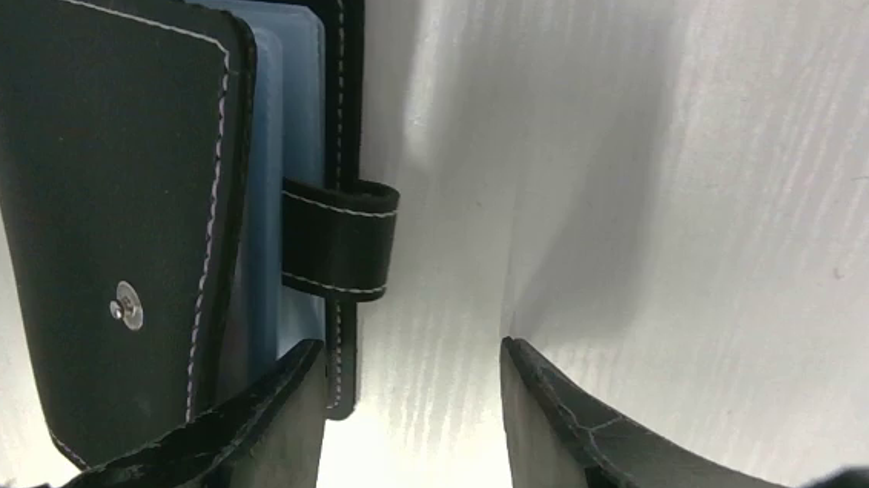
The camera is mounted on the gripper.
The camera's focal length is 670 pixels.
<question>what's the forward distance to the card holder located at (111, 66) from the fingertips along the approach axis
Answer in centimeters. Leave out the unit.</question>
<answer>0.8</answer>
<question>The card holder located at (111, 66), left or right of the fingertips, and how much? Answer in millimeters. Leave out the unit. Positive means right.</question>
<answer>-46</answer>
